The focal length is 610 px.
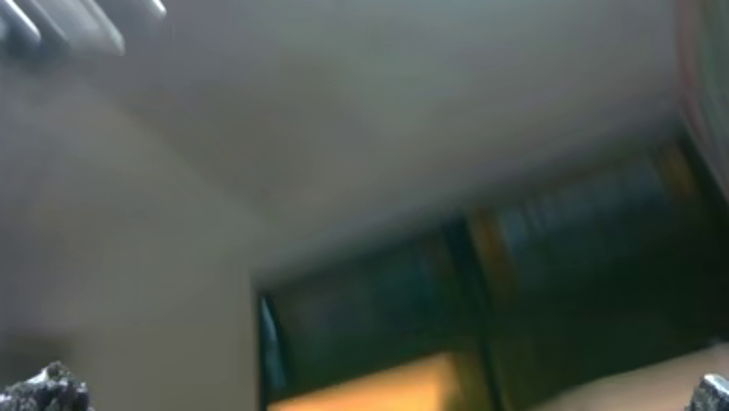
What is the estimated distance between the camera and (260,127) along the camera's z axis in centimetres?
279.9

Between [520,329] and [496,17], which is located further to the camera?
[520,329]

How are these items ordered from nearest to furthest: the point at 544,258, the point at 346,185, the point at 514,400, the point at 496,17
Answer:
the point at 496,17 → the point at 514,400 → the point at 544,258 → the point at 346,185

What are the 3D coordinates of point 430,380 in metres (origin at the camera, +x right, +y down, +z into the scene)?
(0.327, 0.853, 2.992)

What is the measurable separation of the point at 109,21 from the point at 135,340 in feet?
7.414

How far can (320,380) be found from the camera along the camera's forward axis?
10.781ft

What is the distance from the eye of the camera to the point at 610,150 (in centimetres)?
306.3

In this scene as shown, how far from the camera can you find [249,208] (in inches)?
128.03

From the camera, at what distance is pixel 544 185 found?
3.149 metres

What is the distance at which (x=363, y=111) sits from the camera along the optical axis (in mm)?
2781

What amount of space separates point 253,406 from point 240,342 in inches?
15.32

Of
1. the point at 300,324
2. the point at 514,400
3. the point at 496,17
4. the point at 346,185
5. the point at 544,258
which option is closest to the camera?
the point at 496,17

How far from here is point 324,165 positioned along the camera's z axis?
10.010 feet

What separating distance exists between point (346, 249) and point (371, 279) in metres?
0.266

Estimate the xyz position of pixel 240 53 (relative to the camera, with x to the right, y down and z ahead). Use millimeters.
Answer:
(-500, -616, 2455)

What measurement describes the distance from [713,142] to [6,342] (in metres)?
4.082

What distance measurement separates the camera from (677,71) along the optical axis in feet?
9.182

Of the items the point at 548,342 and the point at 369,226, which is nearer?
the point at 548,342

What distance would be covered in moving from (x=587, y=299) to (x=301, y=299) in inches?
63.20

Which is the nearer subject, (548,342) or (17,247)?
(548,342)

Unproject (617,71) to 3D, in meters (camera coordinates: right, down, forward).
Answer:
(1.182, -0.623, 2.748)

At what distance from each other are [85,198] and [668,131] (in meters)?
2.915

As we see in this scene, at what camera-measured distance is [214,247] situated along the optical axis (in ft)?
11.407
